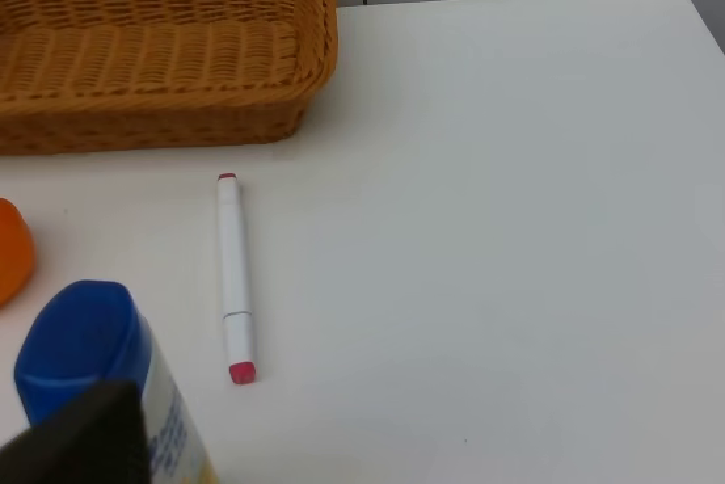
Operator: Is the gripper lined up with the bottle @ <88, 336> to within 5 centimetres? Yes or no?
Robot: No
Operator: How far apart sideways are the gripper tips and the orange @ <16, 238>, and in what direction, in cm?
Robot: Roughly 22 centimetres to the left.
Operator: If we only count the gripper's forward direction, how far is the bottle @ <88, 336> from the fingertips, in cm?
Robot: Approximately 12 centimetres.
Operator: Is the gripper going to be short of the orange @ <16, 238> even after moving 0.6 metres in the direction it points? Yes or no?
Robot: No
